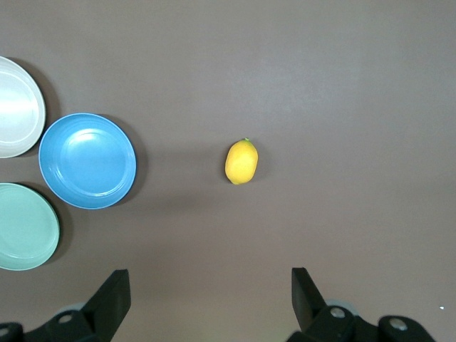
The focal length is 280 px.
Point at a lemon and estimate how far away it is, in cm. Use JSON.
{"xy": [241, 163], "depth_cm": 52.8}
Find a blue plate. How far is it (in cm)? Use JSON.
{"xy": [86, 154], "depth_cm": 57.1}
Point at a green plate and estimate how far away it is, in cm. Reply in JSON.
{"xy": [29, 221], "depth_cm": 59.4}
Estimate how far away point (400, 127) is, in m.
0.566
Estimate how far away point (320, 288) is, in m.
0.637
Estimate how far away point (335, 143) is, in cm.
57.4
